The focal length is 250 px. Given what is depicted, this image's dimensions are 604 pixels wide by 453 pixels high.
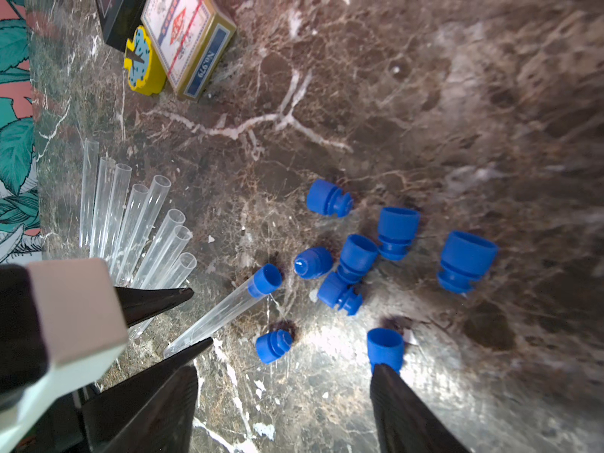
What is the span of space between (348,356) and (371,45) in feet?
0.482

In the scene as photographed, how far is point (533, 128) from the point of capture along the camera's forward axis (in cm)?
9.8

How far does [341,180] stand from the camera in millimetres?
137

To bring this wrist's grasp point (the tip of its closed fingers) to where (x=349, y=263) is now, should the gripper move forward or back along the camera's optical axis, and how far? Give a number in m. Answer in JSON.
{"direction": "forward", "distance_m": 0.027}

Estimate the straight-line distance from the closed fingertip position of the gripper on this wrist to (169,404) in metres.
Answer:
0.039

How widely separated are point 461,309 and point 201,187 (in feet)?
0.604

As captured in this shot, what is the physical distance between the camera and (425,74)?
11.5cm

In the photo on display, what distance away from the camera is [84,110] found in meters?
0.339

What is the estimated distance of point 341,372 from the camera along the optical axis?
5.56 inches

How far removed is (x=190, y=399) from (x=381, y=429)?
0.219 feet

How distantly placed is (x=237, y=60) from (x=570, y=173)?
180 mm

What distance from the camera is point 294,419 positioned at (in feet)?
0.524

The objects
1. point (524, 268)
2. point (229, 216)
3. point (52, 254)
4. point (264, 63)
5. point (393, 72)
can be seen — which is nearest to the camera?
point (524, 268)

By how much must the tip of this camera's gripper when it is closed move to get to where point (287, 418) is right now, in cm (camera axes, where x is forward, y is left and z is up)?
(7.0, 0.2, -6.4)

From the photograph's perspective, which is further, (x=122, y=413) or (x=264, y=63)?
(x=264, y=63)

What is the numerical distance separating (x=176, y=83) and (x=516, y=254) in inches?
8.61

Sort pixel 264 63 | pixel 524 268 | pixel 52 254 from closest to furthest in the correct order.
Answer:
pixel 524 268, pixel 264 63, pixel 52 254

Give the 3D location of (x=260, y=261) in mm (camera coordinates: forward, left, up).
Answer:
(170, 29, -22)

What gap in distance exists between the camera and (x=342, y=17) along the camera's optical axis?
0.133 meters

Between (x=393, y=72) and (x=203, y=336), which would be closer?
(x=393, y=72)

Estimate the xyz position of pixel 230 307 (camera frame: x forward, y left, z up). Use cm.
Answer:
(18.7, 5.5, -5.8)

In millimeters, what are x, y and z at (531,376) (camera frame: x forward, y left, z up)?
(100, -84, -51)

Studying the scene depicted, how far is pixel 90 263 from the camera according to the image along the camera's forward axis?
0.074m

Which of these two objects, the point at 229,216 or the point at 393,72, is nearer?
the point at 393,72

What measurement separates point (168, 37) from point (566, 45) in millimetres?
223

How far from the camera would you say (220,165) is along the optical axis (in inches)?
7.40

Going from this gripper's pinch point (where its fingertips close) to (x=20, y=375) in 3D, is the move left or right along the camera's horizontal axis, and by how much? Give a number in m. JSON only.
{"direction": "left", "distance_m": 0.057}
